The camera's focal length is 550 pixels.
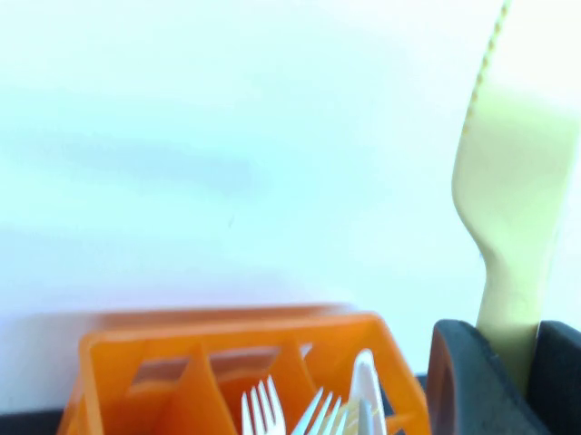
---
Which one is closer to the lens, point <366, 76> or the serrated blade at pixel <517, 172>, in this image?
the serrated blade at pixel <517, 172>
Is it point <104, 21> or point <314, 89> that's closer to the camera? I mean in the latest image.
point <104, 21>
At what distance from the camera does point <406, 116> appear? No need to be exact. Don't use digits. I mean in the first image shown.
thirty-four centimetres
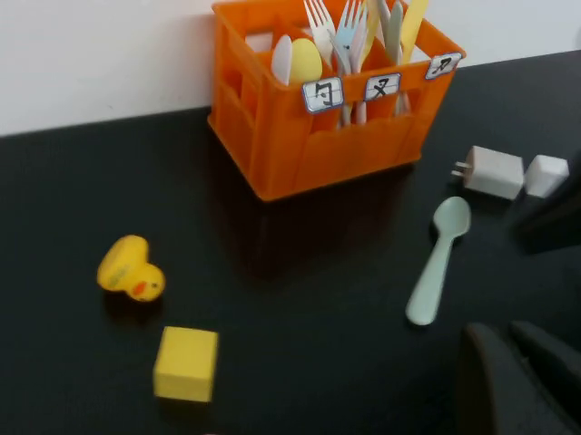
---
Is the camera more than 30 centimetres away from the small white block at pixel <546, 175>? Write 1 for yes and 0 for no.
1
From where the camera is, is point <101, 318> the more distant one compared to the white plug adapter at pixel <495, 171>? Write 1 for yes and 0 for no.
0
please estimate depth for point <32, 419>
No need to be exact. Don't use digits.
thirty-eight centimetres
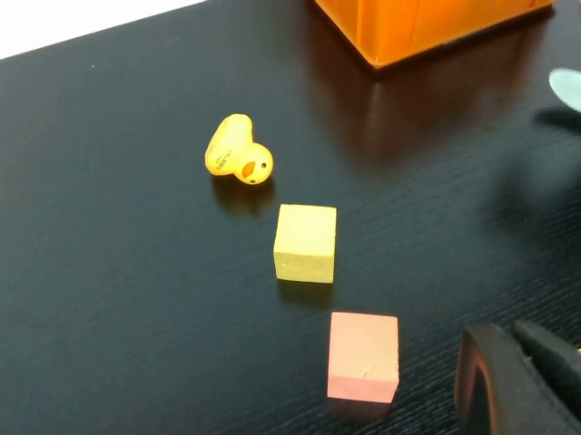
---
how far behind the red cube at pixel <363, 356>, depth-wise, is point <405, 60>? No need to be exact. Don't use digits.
twenty centimetres
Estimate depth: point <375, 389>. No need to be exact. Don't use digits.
thirty centimetres
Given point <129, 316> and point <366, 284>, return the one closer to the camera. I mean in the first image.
point <129, 316>
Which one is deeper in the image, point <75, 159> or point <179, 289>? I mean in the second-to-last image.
point <75, 159>
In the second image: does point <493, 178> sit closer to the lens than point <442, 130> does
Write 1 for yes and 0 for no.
1
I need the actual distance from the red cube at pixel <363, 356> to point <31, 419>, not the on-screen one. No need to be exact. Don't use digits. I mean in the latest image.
twenty centimetres
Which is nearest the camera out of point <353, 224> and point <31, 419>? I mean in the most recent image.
point <31, 419>
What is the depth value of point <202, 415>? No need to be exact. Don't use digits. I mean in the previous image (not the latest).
thirty-nine centimetres
